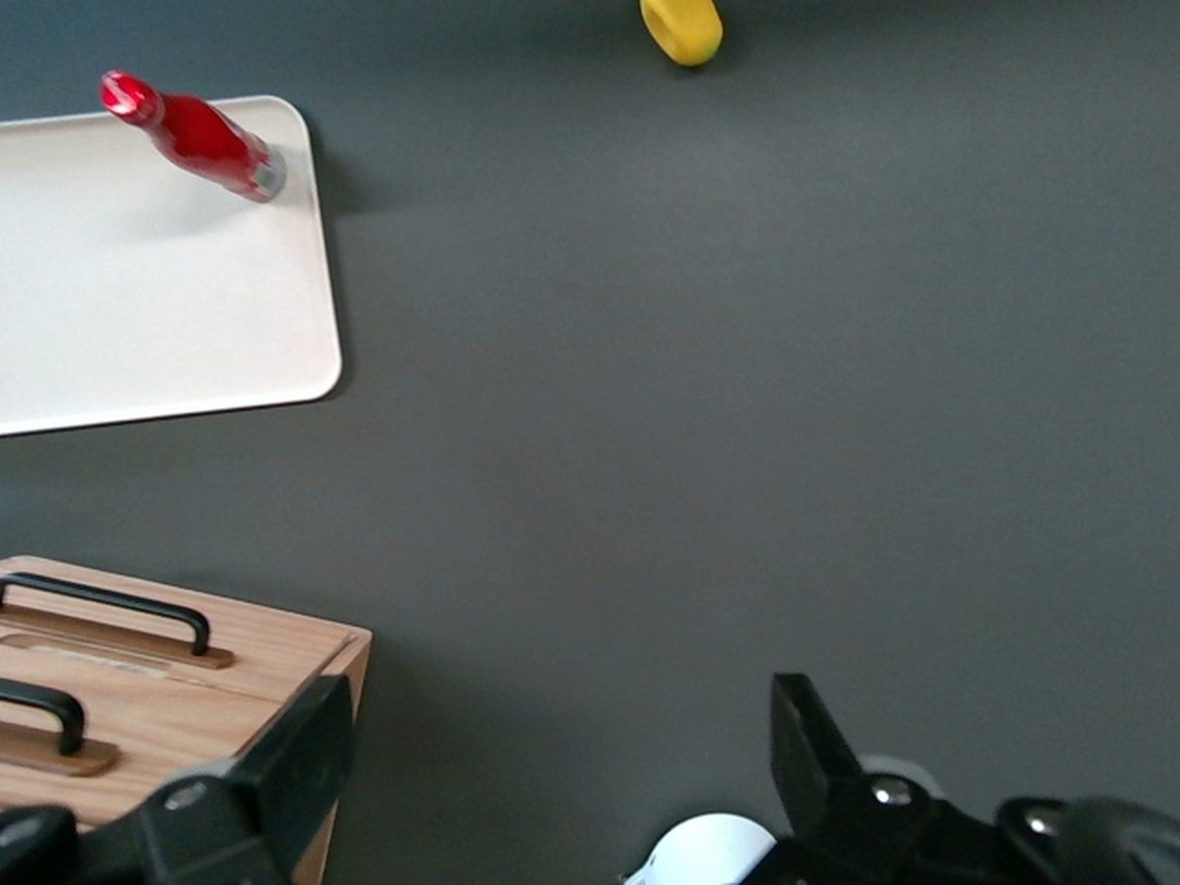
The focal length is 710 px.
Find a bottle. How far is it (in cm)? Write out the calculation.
Pixel: (194, 135)
Edges: (171, 162), (209, 105)
Apparent size = sqrt((209 - 171)^2 + (162 - 105)^2) = 69 px
Real size ≈ 4.6 cm
Depth = focal length * real size / apparent size = 710 * 4.6 / 69 = 47.3 cm
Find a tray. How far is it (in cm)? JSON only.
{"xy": [148, 295], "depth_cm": 63.0}
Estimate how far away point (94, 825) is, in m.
0.368
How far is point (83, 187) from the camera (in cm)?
61.7
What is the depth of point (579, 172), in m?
0.636
